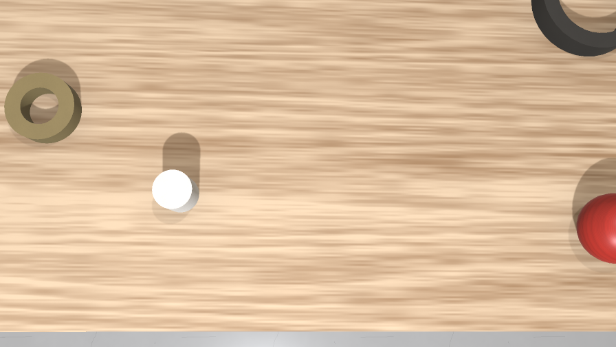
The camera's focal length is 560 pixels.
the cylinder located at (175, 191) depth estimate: 45.2 centimeters
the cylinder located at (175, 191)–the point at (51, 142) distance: 13.2 centimeters
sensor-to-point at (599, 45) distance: 51.0 centimeters
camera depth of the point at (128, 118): 50.1 centimeters
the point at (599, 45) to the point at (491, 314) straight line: 26.2 centimeters
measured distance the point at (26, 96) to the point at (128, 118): 8.6 centimeters
